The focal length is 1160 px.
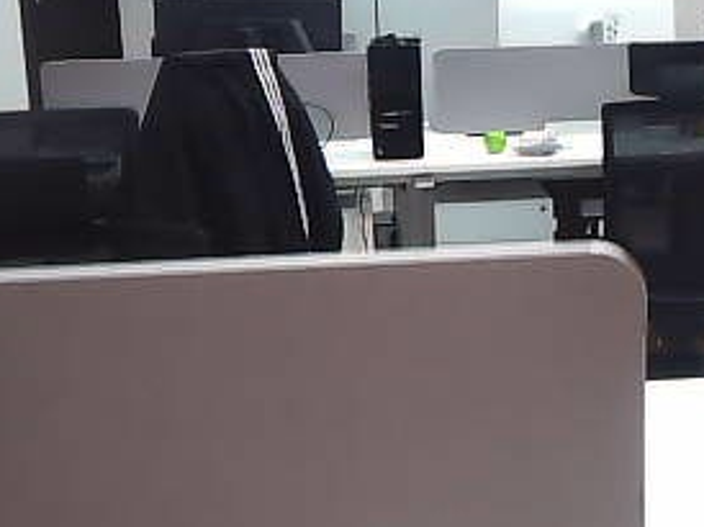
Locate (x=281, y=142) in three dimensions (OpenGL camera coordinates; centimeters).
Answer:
(-18.7, 32.2, -312.5)

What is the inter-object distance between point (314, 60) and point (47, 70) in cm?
92.8

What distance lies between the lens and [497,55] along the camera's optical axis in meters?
4.146

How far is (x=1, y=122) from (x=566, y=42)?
3.149 metres

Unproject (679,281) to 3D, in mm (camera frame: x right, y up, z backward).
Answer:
(944, -54, -3304)

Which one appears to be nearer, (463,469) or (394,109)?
(463,469)

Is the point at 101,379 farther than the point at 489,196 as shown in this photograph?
No

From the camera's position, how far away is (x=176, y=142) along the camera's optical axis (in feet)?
10.052

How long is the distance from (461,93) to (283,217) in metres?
1.330

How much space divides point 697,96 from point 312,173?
128.7 cm

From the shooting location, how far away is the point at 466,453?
78.6 centimetres

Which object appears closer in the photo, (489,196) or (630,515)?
(630,515)

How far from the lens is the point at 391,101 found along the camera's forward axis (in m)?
3.925

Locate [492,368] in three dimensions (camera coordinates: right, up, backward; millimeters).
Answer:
(93, -70, -771)

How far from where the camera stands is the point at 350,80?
4302 millimetres

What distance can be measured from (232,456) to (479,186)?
303.9cm

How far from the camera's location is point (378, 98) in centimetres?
393.1

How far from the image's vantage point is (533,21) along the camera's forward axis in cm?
442.2

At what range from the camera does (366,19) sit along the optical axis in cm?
618.8

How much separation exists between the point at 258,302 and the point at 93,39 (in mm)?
5701

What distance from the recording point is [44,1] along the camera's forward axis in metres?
6.040
